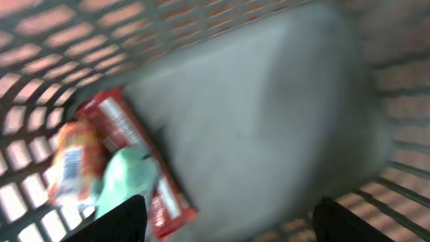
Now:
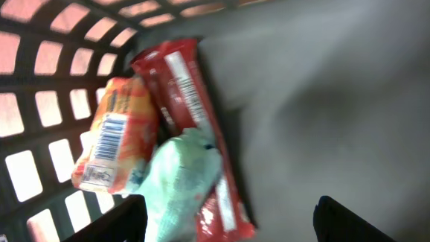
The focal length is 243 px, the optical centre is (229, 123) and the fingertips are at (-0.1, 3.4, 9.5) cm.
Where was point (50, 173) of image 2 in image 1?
[29, 199]
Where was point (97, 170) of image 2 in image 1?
[66, 187]
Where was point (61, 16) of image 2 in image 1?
[22, 91]
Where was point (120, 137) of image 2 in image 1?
[79, 162]
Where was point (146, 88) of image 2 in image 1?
[90, 126]
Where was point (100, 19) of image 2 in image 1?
[48, 87]
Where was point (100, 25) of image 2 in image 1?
[48, 91]
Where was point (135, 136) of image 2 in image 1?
[89, 160]
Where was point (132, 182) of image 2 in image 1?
[94, 191]
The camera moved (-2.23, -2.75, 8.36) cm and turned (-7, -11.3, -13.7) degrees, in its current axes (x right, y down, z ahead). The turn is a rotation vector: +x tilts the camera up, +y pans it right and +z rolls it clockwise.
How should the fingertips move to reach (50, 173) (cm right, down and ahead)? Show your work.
Same point in image 1: (29, 199)
Lens distortion: small
Corrected for the turn = (29, 199) rotated by (7, 11.3, 13.7) degrees = (94, 123)
Shift in y = 123 − 173 = -50 px
Pixels from centre = 123 − 123 = 0 px
Depth = (focal length × move down − pixels from centre × move ahead) ÷ shift = (243 × (-2.75) − 0 × 8.36) ÷ (-50) = (-668.25 − 0) ÷ (-50) = -668.25 ÷ (-50) = 13.4 cm
Right of the camera = (x − centre x) × depth ÷ focal length = (50 − 229) × 13.4 ÷ 243 = -9.9 cm
Down from the camera = (y − centre y) × depth ÷ focal length = (173 − 123) × 13.4 ÷ 243 = 2.8 cm
From the fingertips = (right, down, depth) − fingertips = (-9.9, 2.8, 13.4) − (-0.1, 3.4, 9.5) = (-9.8, -0.6, 3.9) cm
Between the fingers? no
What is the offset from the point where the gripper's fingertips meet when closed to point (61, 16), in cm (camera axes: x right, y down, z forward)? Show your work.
Same point in image 1: (22, 91)
Lens distortion: small
Corrected for the turn = (22, 91) rotated by (7, 11.3, 13.7) degrees = (103, 28)
Shift in x = 103 − 61 = 42 px
Pixels from centre = 103 − 229 = -126 px
Depth = (focal length × move right − pixels from centre × move ahead) ÷ shift = (243 × (-2.23) − (-126) × 8.36) ÷ 42 = (-541.89 − (-1053.36)) ÷ 42 = 511.47 ÷ 42 = 12.2 cm
Right of the camera ≈ -8.6 cm
Down from the camera ≈ -5.4 cm
From the fingertips = (right, down, depth) − fingertips = (-8.6, -5.4, 12.2) − (-0.1, 3.4, 9.5) = (-8.5, -8.8, 2.7) cm
Between the fingers? no
